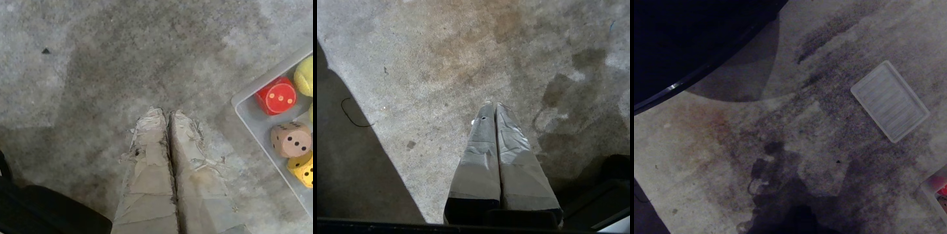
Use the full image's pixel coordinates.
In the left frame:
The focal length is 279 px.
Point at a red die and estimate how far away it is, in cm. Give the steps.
Position in the image: (276, 96)
Opposite edges: (269, 84), (286, 111)
Apparent size = √((286 - 269)² + (111 - 84)²) = 32 px
Real size ≈ 5.0 cm
Depth = focal length · real size / apparent size = 279 · 5.0 / 32 = 43.6 cm
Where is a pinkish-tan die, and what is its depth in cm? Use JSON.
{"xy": [291, 139], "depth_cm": 44.2}
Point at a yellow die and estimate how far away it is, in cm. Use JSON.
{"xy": [310, 169], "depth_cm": 45.4}
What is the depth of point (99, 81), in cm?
48.7
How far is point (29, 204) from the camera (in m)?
0.359
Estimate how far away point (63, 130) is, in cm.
51.7
